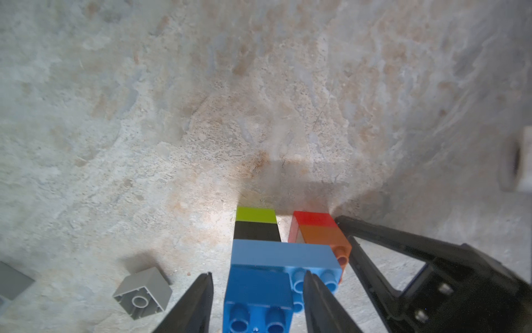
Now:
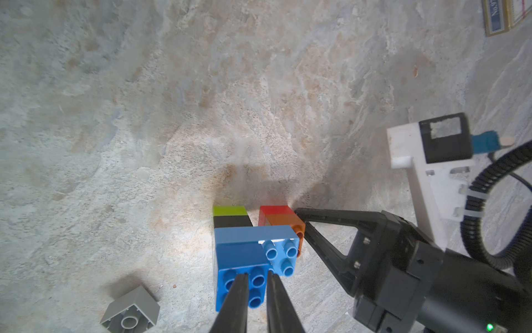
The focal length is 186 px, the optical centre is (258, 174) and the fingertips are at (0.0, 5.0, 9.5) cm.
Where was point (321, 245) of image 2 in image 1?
[366, 270]
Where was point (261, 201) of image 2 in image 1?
[295, 202]
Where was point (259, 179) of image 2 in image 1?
[296, 174]
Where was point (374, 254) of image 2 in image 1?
[456, 313]
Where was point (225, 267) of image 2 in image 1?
[235, 300]
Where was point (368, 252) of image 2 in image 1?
[445, 305]
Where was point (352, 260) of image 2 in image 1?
[412, 306]
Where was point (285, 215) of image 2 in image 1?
[324, 228]
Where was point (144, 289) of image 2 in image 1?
[158, 271]
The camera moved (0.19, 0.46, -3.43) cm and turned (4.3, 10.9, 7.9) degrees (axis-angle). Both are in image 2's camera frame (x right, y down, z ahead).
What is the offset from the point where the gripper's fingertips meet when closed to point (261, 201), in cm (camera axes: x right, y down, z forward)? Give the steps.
In image 1: (295, 202)
Lens distortion: small
With the camera's turn undone = (295, 202) rotated by (-4.3, -10.9, -7.9) degrees = (264, 213)
Disparity in y = 213 - 201 = 12 px
Pixels from centre = 213 - 174 = 39 px
Depth = (focal length * move down - pixels from centre * move ahead) / disparity = (186 * 0.46 - 39 * (-3.43)) / 12 = (85.56 - (-133.77)) / 12 = 219.33 / 12 = 18.3 cm
Right of the camera ≈ 0.3 cm
Down from the camera ≈ 2.5 cm
From the fingertips = (right, down, depth) - fingertips = (0.3, 2.5, 18.3) - (0.0, 5.0, 9.5) = (0.3, -2.5, 8.8) cm
Between the fingers? no
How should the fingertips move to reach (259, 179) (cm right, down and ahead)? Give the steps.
In image 1: (296, 174)
Lens distortion: small
With the camera's turn undone = (296, 174) rotated by (-4.3, -10.9, -7.9) degrees = (261, 185)
Disparity in y = 185 - 179 = 6 px, too small to triangulate
Depth by eye ≈ 18.0 cm
Right of the camera = (x - centre x) * depth / focal length = (259 - 258) * 18.0 / 186 = 0.1 cm
Down from the camera = (y - centre y) * depth / focal length = (179 - 174) * 18.0 / 186 = 0.5 cm
From the fingertips = (right, down, depth) - fingertips = (0.1, 0.5, 18.0) - (0.0, 5.0, 9.5) = (0.1, -4.5, 8.5) cm
Between the fingers? no
